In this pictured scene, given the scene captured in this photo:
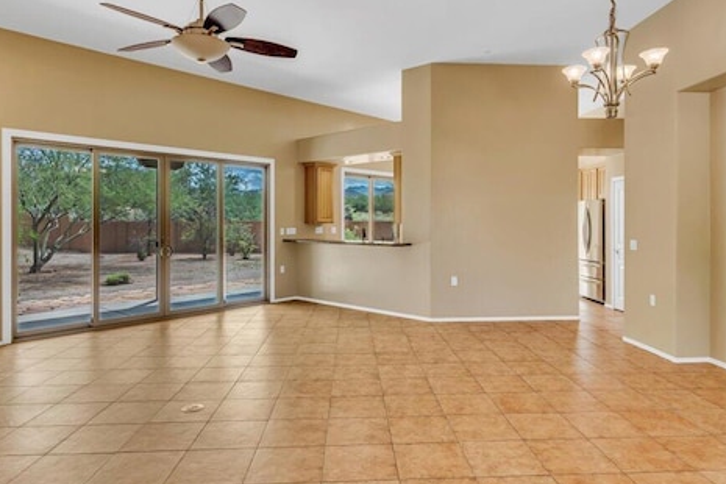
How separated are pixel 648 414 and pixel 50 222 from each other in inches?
255

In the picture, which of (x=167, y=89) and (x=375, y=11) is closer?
(x=375, y=11)

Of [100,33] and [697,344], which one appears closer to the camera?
[697,344]

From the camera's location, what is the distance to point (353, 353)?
4.77 m

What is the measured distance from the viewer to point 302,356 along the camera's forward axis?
4685 millimetres

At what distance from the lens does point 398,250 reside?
21.3ft

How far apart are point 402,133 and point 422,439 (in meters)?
4.52

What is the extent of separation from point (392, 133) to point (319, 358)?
350 centimetres

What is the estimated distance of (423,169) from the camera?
6.13m

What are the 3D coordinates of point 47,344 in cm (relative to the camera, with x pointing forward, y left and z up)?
(530, 356, -115)

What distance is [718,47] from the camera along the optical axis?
3.71 m

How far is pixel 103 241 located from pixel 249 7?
350 cm

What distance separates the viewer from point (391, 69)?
6.40 metres

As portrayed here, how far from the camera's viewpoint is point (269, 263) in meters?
7.63

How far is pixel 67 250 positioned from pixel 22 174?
3.31ft

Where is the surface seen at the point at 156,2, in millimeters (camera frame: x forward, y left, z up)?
(4482, 2041, 2386)

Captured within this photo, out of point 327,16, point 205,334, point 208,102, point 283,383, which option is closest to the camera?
point 283,383

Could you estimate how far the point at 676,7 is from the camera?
4199 mm

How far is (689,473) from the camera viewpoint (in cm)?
244

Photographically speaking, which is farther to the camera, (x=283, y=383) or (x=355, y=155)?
(x=355, y=155)

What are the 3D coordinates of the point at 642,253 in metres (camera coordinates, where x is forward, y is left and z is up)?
(4.76, -3.03, -0.12)

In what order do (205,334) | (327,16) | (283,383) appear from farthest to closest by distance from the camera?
1. (205,334)
2. (327,16)
3. (283,383)

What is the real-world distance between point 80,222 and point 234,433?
13.5ft
